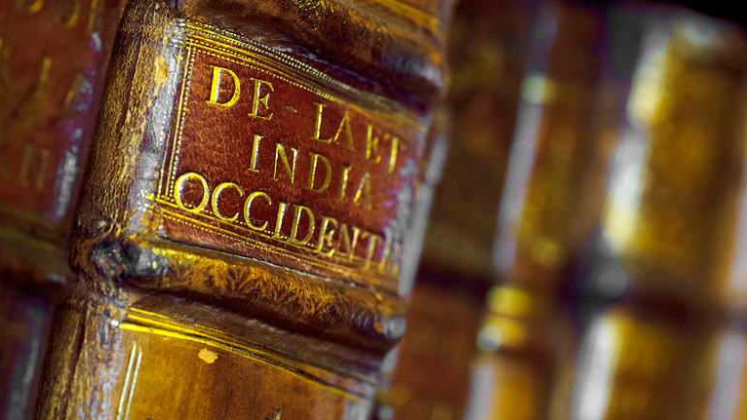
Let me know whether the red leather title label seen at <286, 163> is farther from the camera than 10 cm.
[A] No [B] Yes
[B] Yes

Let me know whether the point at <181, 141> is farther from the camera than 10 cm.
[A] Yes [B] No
[A] Yes

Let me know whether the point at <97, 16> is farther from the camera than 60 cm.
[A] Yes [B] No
[B] No

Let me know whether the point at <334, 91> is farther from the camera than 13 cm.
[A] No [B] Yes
[B] Yes

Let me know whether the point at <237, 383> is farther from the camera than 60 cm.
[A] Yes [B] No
[B] No

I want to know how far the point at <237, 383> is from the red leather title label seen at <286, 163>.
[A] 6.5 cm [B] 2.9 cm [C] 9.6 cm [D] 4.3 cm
[D] 4.3 cm

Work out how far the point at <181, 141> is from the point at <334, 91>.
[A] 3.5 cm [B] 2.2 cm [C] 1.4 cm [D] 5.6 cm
[A] 3.5 cm

